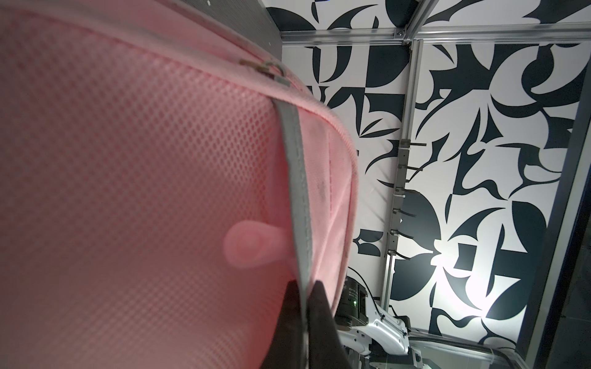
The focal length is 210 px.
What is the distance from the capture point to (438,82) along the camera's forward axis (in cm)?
69.9

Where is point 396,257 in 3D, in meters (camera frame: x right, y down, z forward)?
(0.368, 0.282, 0.789)

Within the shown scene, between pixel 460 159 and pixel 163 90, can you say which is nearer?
pixel 163 90

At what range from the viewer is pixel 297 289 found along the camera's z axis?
0.078m

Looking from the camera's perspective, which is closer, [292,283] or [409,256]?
[292,283]

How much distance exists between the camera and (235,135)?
0.203 ft

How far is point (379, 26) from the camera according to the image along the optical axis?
67.1cm

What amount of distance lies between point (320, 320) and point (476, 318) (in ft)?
3.486

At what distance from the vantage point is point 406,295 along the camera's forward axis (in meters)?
0.803

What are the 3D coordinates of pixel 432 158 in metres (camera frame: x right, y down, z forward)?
(0.471, -0.068, 0.731)

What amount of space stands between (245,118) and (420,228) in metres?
0.862

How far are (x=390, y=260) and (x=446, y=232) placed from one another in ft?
0.727

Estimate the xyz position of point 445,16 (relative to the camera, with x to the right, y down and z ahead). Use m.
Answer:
(0.416, -0.436, 0.589)

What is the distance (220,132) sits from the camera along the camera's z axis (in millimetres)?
60

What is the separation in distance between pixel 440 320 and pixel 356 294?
680mm

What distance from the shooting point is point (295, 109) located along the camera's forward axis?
63 mm

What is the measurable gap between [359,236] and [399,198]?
0.662 ft

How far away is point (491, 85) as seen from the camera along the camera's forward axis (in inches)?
26.58

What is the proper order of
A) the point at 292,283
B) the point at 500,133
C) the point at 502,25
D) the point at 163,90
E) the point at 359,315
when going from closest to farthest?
the point at 163,90, the point at 292,283, the point at 359,315, the point at 502,25, the point at 500,133

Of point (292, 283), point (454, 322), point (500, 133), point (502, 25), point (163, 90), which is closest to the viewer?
point (163, 90)

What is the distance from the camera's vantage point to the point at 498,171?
702 mm

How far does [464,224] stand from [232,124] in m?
0.927
